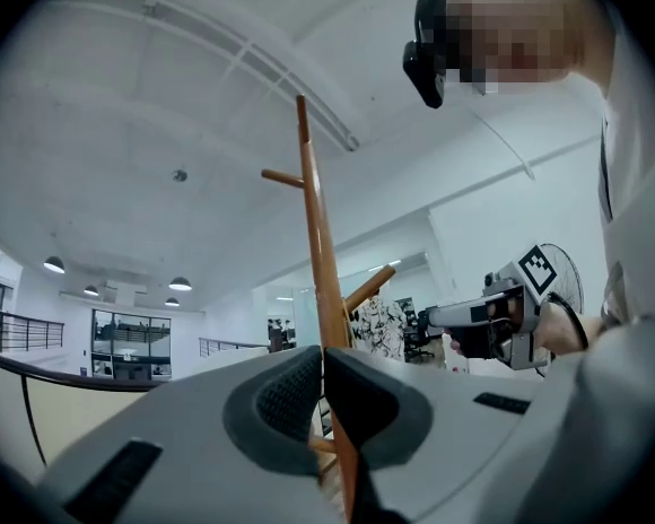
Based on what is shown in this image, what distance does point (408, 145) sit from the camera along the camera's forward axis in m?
1.670

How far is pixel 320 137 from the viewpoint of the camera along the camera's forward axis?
207.1 cm

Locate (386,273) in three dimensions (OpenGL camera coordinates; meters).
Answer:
(0.077, -0.015, -0.215)

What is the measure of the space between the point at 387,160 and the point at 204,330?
7.729 meters

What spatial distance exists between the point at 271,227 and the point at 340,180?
1.580 metres

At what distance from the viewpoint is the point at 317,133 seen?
2016 mm

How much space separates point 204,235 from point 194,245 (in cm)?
56.5

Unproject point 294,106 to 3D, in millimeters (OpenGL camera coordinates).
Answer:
(-377, 1868, -1607)

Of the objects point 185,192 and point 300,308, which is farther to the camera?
point 300,308

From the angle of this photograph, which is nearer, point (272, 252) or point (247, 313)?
point (272, 252)

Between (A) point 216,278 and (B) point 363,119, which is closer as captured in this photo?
(B) point 363,119

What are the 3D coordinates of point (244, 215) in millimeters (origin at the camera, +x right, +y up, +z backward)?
(-1777, 1018, -3367)

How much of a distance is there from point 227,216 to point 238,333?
9.424 feet

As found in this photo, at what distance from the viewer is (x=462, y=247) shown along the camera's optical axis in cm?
128.1

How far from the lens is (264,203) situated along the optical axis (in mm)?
3194

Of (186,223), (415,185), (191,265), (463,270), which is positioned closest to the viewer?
(463,270)

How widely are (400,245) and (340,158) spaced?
1935 mm

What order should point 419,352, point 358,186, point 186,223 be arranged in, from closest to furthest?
point 358,186 < point 186,223 < point 419,352

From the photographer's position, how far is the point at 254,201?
10.071 feet

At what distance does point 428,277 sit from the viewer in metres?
3.496

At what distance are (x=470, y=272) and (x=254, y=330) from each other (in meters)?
3.827

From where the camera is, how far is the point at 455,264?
4.273 feet

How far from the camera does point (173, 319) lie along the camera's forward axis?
495.4 centimetres
